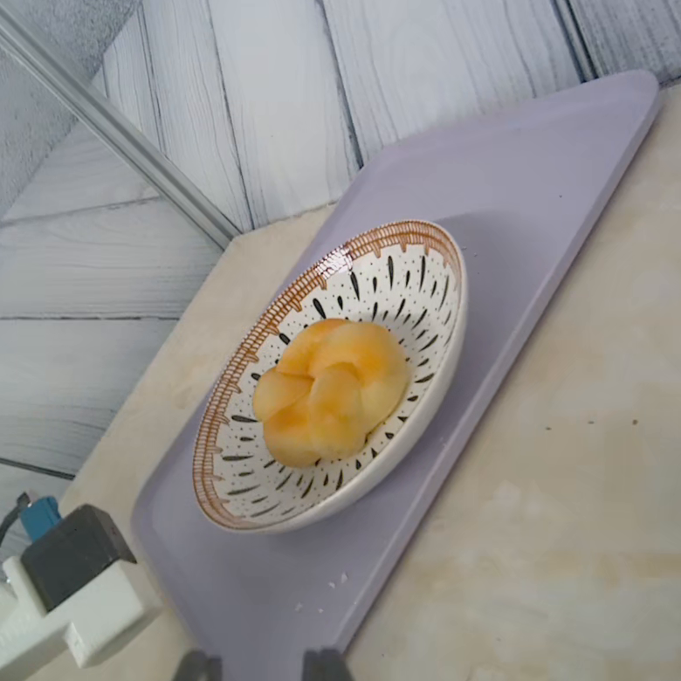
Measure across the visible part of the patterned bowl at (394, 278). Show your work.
Real size ≈ 18.3 cm
Edge pixels: (226, 527), (447, 233)
Apparent size = √((447 − 226)² + (527 − 233)²) = 368 px
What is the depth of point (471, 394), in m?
0.266
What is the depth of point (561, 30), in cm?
34.9
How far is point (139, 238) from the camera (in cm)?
72.8
